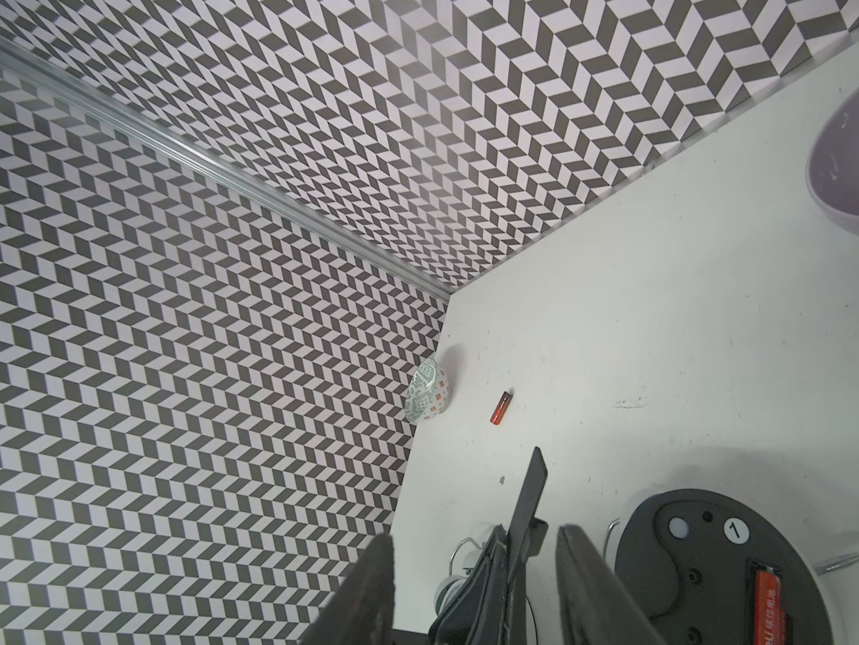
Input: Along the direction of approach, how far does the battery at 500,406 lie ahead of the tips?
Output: Around 351 mm
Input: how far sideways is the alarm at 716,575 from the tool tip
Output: 155 mm right
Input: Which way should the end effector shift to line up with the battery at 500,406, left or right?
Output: Right
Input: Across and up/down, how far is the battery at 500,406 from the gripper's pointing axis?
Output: 69 mm right and 216 mm down
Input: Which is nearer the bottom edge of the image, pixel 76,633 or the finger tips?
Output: Pixel 76,633
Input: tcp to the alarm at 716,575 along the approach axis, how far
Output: Around 71 mm
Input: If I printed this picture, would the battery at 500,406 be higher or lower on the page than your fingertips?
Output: Higher
